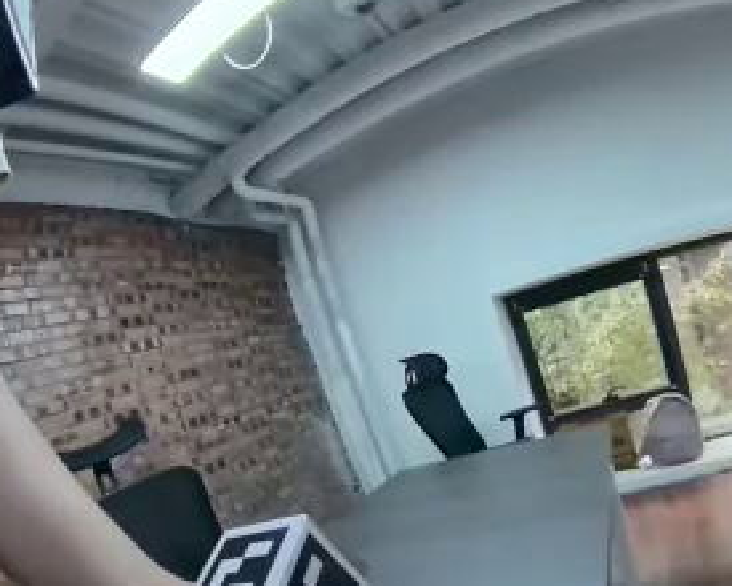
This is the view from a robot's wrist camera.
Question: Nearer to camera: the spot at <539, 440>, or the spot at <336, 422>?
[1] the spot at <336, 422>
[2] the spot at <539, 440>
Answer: [2]

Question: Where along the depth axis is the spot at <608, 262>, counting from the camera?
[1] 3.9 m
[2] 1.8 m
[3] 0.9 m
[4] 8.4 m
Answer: [2]

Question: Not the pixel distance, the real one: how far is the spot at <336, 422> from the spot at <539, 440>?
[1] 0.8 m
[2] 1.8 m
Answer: [2]

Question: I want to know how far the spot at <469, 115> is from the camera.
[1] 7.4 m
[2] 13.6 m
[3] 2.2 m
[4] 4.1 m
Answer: [3]

